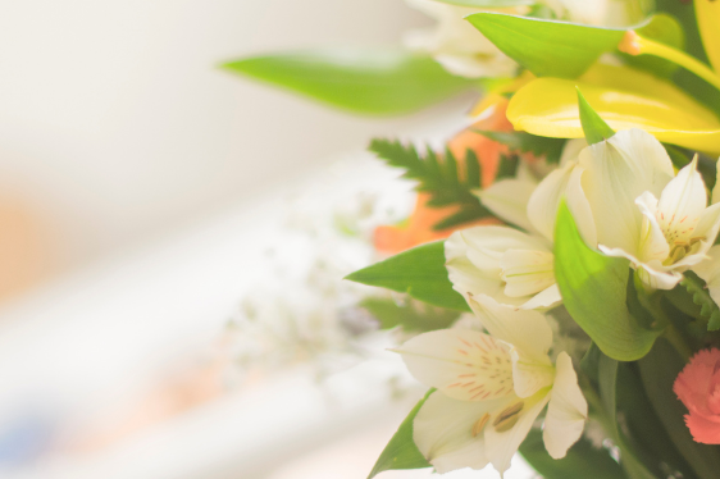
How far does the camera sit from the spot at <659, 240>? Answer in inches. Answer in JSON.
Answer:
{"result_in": 14.8}
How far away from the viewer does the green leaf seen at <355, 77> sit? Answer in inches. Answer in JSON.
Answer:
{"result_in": 19.8}
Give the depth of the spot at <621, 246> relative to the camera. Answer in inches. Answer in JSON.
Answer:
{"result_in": 15.1}
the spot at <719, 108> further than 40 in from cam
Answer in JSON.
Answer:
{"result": false}
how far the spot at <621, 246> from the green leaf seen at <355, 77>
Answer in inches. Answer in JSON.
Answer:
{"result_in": 5.9}
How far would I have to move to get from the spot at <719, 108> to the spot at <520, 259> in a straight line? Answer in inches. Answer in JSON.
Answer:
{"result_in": 3.3}
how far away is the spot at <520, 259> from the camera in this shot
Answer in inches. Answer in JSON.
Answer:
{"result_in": 15.7}
